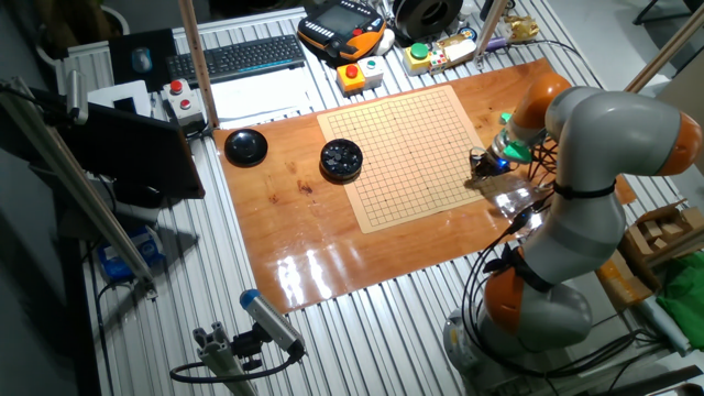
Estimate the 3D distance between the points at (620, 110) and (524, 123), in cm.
44.9
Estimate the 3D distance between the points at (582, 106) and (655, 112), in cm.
10.7
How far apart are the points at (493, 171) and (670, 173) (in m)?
0.66
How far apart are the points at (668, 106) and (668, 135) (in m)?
0.06
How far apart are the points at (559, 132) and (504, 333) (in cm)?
42.3
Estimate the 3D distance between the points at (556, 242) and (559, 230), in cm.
2.3
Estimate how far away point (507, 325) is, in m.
0.98
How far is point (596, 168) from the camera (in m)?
0.83
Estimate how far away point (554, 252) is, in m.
0.92
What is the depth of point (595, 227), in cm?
87.0
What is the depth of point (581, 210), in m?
0.87
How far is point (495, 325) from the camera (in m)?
1.00
